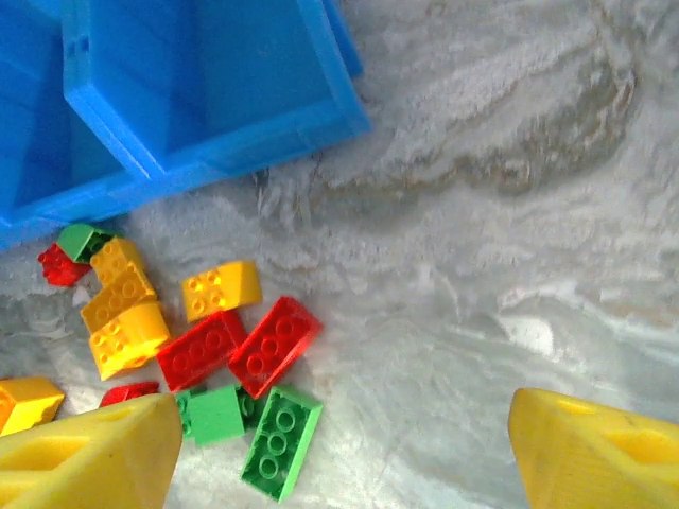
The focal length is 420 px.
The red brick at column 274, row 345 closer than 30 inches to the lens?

yes

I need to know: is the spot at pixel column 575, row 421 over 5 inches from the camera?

no

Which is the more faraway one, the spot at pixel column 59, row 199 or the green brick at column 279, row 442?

spot at pixel column 59, row 199

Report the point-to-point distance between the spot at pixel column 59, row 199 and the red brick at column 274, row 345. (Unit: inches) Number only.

7.9

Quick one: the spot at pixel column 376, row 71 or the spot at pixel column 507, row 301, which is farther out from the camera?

spot at pixel column 376, row 71

